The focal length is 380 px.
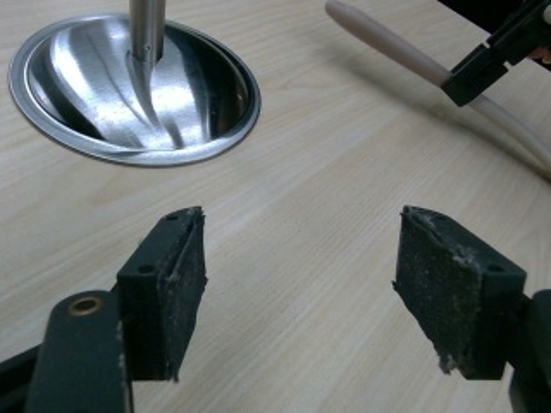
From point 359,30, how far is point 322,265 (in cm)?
20.4

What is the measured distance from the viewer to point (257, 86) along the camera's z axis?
0.260m

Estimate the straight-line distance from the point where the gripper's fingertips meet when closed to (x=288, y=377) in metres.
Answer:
0.074

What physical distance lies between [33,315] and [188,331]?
0.297 ft

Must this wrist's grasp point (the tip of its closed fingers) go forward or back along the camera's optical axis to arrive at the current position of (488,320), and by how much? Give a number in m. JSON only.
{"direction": "back", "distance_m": 0.043}

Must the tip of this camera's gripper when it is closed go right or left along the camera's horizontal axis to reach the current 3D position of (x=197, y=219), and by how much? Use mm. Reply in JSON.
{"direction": "left", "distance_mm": 28}

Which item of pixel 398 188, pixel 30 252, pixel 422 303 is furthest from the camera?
pixel 398 188

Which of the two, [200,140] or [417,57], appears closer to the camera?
[200,140]

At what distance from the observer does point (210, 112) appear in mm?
230

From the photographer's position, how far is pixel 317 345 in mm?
165

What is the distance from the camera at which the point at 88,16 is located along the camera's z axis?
25.0 cm

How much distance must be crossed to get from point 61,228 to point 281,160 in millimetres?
124

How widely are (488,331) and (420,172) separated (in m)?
0.206

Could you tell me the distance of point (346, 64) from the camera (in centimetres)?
32.6

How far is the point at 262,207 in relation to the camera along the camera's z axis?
0.202 m

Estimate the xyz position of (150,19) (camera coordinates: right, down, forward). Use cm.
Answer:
(-6.7, -10.1, 20.0)

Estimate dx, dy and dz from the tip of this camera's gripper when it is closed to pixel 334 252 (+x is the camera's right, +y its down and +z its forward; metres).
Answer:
(0.023, 0.017, 0.085)

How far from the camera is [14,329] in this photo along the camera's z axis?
134mm

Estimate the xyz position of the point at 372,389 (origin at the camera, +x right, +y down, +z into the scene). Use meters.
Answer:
(0.042, 0.079, 0.160)

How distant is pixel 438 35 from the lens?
43.4 centimetres

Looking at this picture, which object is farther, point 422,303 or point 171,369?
point 422,303

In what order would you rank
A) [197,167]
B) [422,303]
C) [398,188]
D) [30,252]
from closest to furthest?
[422,303] < [30,252] < [197,167] < [398,188]

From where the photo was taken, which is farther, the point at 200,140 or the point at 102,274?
the point at 200,140

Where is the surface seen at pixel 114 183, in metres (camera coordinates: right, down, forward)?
(-0.080, -0.012, 0.184)

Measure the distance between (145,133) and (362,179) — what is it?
0.134 metres

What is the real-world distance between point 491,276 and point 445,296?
1.5 cm

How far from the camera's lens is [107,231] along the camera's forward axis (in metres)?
0.168
